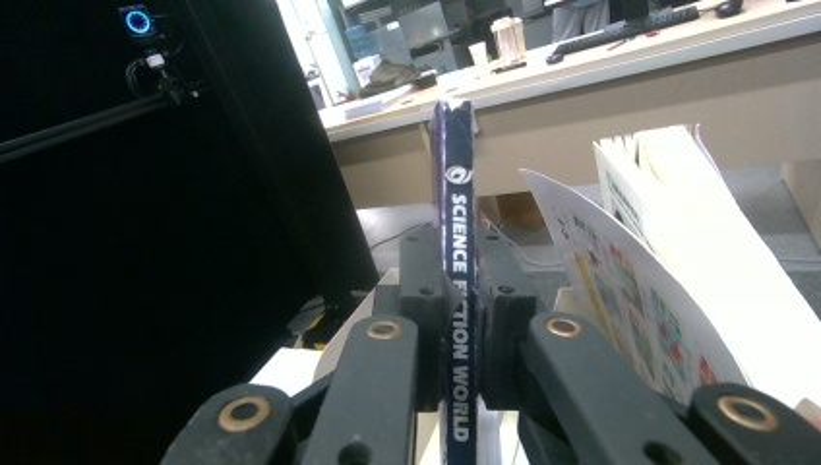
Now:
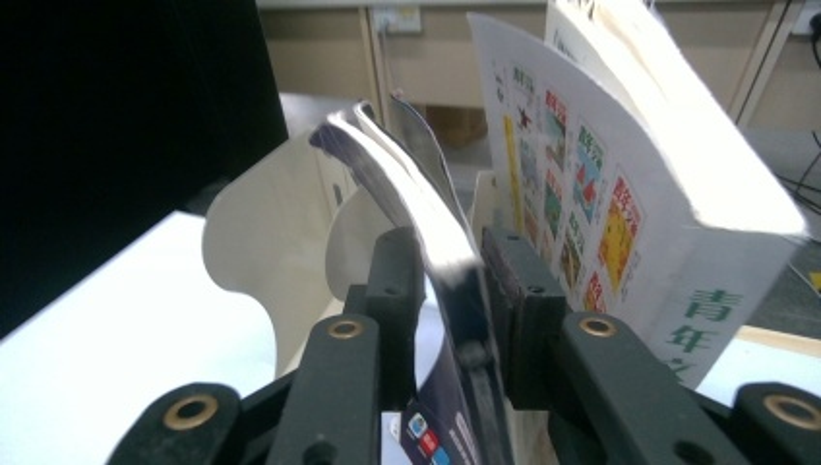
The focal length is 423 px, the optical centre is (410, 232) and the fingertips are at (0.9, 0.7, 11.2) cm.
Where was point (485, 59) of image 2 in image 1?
[543, 203]
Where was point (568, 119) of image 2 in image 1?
[636, 275]
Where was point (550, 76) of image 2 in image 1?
[610, 234]
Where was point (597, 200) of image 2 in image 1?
[686, 365]
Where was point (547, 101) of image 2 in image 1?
[612, 252]
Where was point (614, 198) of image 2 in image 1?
[702, 374]
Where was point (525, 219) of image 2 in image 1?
[618, 344]
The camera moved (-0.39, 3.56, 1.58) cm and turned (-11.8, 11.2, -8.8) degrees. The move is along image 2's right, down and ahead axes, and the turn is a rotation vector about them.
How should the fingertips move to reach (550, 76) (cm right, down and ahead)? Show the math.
Match in image 1: (610, 234)
Lens distortion: small
Corrected for the turn = (610, 234) rotated by (11.8, -11.2, 8.8) degrees = (522, 172)
Parallax in y = 172 - 76 = 96 px
Pixels from centre = 172 - 232 = -60 px
Depth = (focal length * move down - pixels from centre * move ahead) / parallax = (423 * 3.56 - (-60) * 1.58) / 96 = (1505.88 - (-94.8)) / 96 = 1600.68 / 96 = 16.7 cm
Right of the camera = (x - centre x) * depth / focal length = (550 - 410) * 16.7 / 423 = 5.5 cm
Down from the camera = (y - centre y) * depth / focal length = (76 - 232) * 16.7 / 423 = -6.2 cm
From the fingertips = (right, down, depth) - fingertips = (5.5, -6.2, 16.7) - (0.9, 0.7, 11.2) = (4.6, -6.9, 5.5) cm
Between the fingers? no
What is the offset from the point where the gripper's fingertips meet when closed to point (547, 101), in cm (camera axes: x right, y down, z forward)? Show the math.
Match in image 1: (612, 252)
Lens distortion: small
Corrected for the turn = (612, 252) rotated by (11.8, -11.2, 8.8) degrees = (520, 189)
Parallax in y = 189 - 101 = 88 px
Pixels from centre = 189 - 232 = -43 px
Depth = (focal length * move down - pixels from centre * move ahead) / parallax = (423 * 3.56 - (-43) * 1.58) / 88 = (1505.88 - (-67.94)) / 88 = 1573.82 / 88 = 17.9 cm
Right of the camera = (x - centre x) * depth / focal length = (547 - 410) * 17.9 / 423 = 5.8 cm
Down from the camera = (y - centre y) * depth / focal length = (101 - 232) * 17.9 / 423 = -5.5 cm
From the fingertips = (right, down, depth) - fingertips = (5.8, -5.5, 17.9) - (0.9, 0.7, 11.2) = (4.9, -6.2, 6.7) cm
Between the fingers? no
